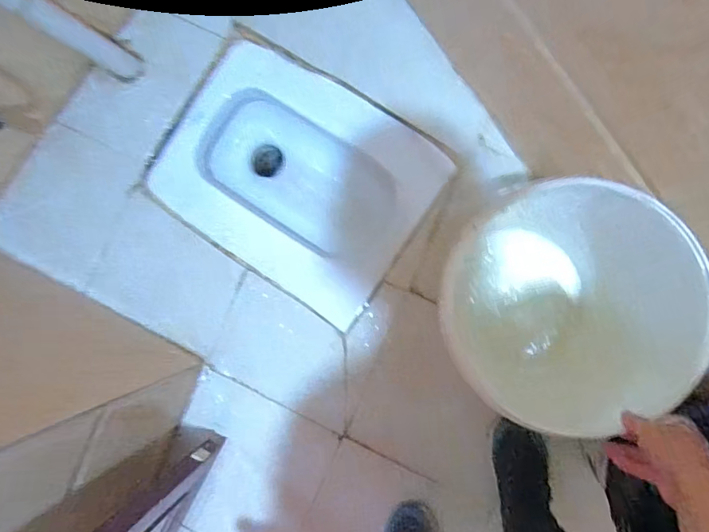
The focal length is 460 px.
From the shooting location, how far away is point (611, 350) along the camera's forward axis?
74.5 cm

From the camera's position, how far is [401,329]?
0.84 meters

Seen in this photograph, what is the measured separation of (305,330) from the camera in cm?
85.6

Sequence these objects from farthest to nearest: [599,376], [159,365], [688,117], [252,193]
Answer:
[252,193]
[159,365]
[599,376]
[688,117]

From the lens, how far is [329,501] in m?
0.85

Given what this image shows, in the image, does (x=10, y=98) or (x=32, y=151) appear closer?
(x=10, y=98)

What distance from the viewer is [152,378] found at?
0.81 metres

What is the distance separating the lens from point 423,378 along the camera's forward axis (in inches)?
33.15

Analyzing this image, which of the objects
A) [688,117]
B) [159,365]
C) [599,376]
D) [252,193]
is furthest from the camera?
[252,193]

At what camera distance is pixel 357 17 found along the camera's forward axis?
0.84m

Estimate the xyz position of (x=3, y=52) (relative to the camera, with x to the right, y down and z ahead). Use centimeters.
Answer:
(-57.1, -34.8, 74.4)

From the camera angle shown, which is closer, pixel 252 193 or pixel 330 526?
pixel 330 526

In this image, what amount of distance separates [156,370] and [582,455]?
0.74 metres

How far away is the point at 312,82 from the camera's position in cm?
87.0

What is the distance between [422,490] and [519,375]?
277mm

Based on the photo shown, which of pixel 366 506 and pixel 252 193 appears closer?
pixel 366 506

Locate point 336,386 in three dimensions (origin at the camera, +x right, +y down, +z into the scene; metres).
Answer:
(-0.034, 0.228, 0.863)

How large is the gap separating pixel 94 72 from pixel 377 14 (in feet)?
1.81

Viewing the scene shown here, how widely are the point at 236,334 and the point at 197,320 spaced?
0.266ft

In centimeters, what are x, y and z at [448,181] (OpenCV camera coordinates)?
(17.1, -15.4, 82.8)

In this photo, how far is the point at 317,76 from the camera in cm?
86.8

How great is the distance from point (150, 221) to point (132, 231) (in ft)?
0.13

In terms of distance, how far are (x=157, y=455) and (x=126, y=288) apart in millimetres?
326
